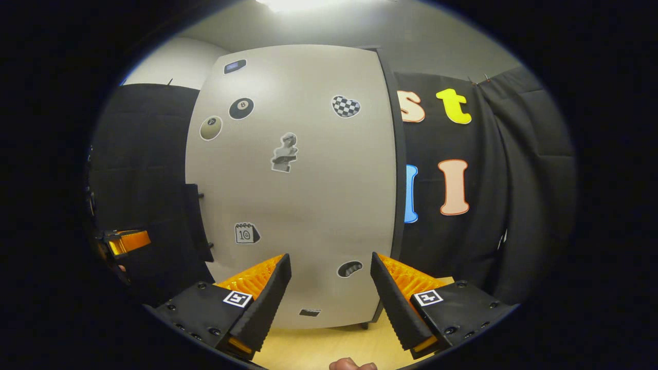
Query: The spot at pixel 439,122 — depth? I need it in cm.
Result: 63.8 cm
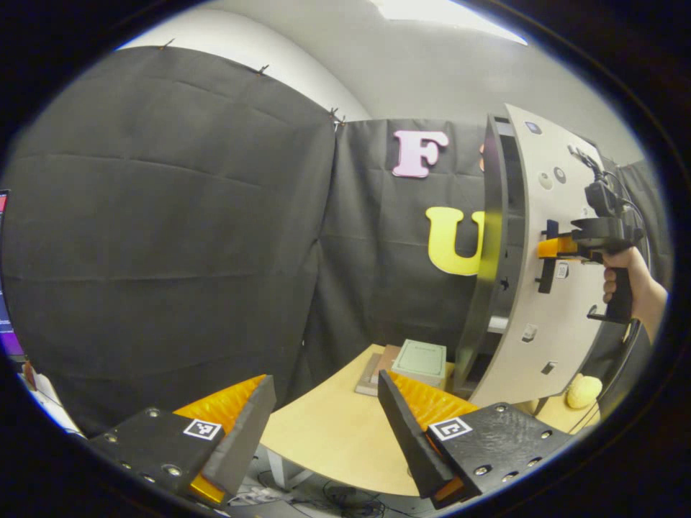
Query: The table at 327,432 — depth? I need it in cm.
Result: 36.1 cm
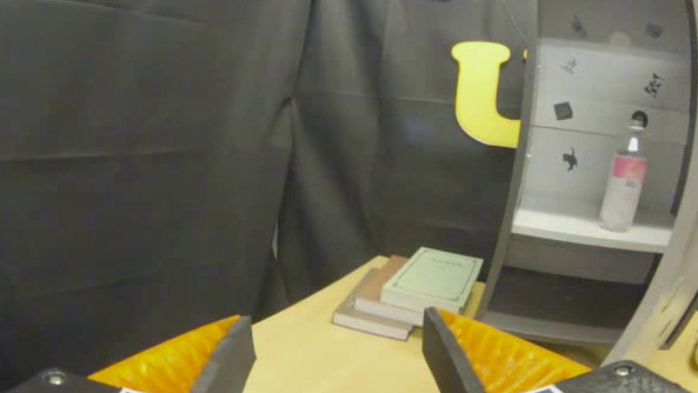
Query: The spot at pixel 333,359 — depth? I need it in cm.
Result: 56.0 cm
